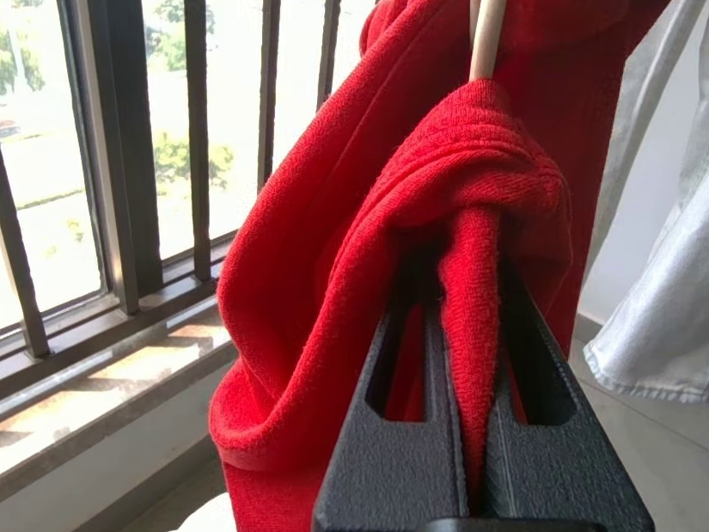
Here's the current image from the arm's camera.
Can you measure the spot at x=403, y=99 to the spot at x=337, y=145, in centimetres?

Best guess: 1.9 centimetres.

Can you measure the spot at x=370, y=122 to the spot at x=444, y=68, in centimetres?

Best guess: 2.1 centimetres.

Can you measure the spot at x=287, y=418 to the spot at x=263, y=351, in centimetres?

Best guess: 2.7 centimetres.

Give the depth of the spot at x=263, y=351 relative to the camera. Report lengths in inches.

Maybe 5.8 inches.

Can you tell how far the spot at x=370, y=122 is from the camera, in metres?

The spot at x=370, y=122 sits about 0.131 metres away.

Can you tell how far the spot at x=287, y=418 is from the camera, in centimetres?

It's 12.5 centimetres away.

